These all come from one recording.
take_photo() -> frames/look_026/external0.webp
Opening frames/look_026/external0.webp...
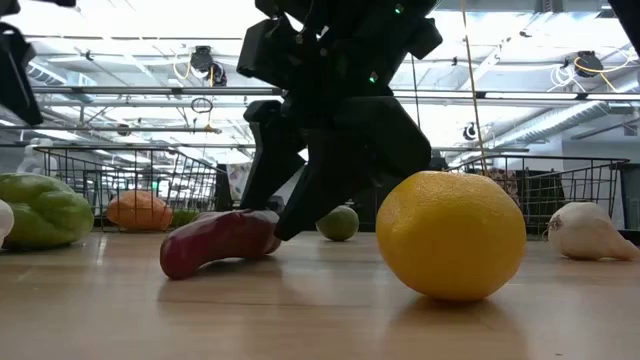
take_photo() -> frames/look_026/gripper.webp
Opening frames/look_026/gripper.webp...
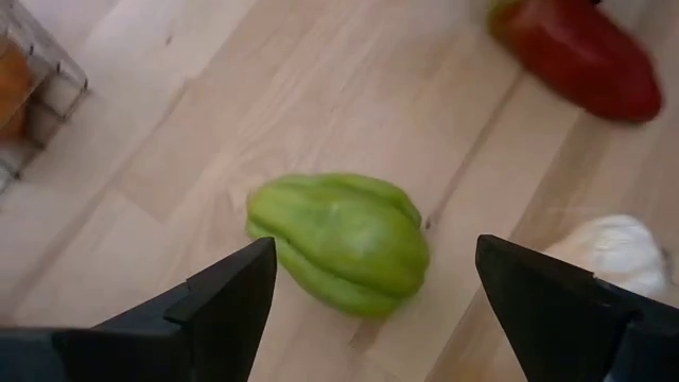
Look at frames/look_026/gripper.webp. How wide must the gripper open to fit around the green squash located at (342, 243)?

9.4 cm

